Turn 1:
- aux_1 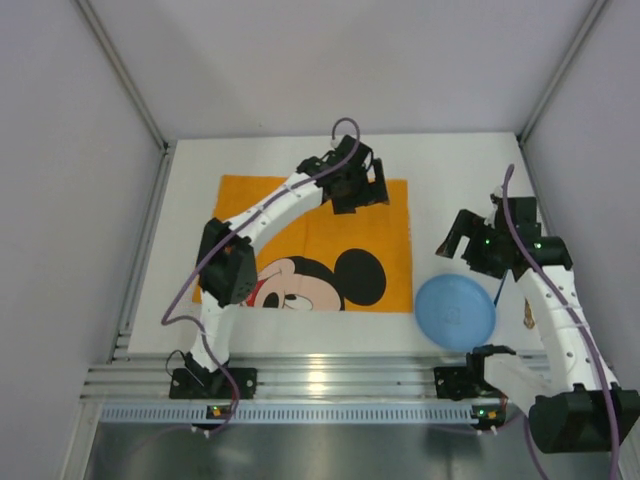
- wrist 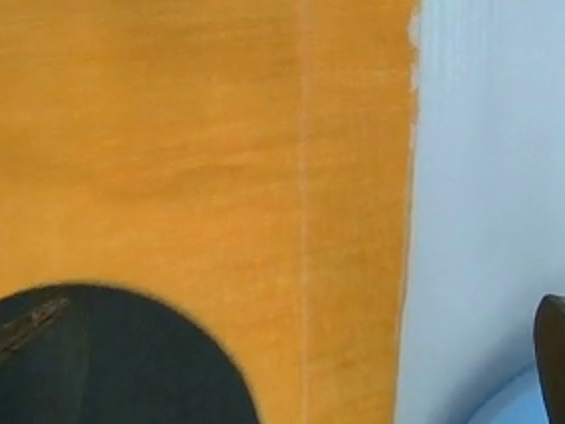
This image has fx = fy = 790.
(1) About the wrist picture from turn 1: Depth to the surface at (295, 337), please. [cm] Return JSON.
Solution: {"result_cm": 31.6}
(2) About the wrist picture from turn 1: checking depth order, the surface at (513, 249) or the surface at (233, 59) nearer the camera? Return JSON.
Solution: {"result": "surface at (233, 59)"}
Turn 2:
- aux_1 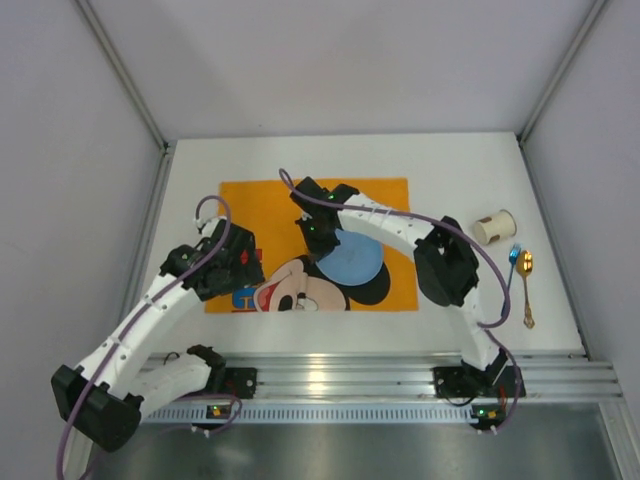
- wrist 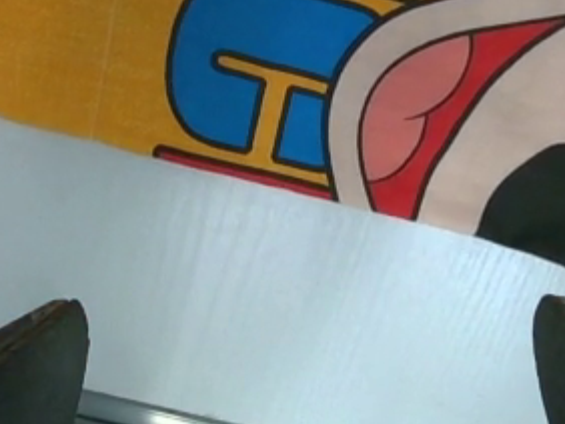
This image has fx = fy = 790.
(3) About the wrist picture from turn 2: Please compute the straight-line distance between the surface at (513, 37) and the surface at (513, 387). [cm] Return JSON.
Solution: {"result_cm": 13.7}
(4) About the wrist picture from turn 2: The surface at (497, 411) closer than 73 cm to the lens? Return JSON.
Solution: {"result": true}
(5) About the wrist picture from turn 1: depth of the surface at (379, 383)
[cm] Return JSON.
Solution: {"result_cm": 34.5}
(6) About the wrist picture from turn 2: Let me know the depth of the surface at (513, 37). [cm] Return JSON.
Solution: {"result_cm": 25.6}
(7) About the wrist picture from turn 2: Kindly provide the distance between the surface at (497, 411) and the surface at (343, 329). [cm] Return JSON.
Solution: {"result_cm": 7.4}
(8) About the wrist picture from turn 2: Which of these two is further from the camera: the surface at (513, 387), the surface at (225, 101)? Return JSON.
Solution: {"result": "surface at (513, 387)"}
